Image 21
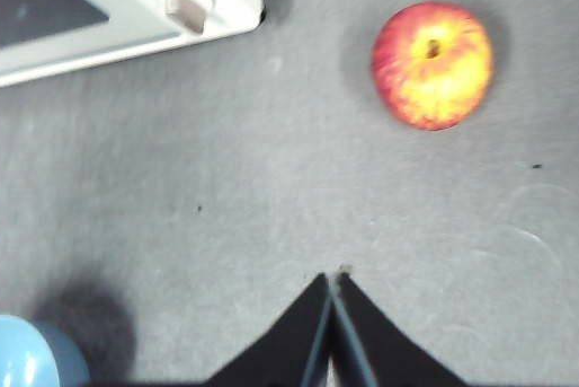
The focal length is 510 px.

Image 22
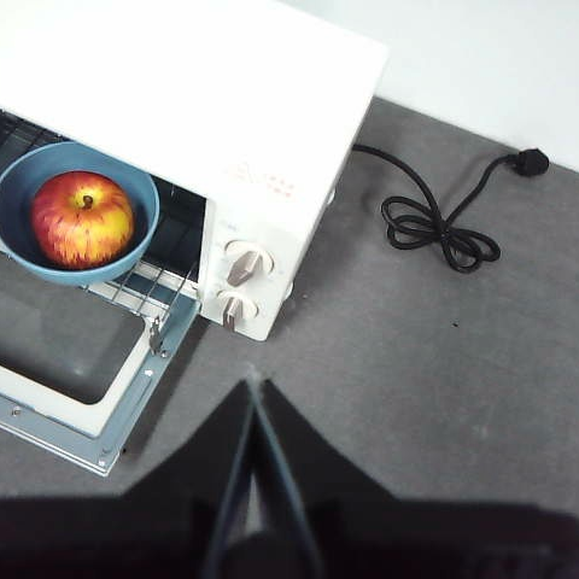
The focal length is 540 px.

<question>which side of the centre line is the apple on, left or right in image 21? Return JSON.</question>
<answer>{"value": "right"}</answer>
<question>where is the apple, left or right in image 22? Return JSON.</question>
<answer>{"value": "left"}</answer>
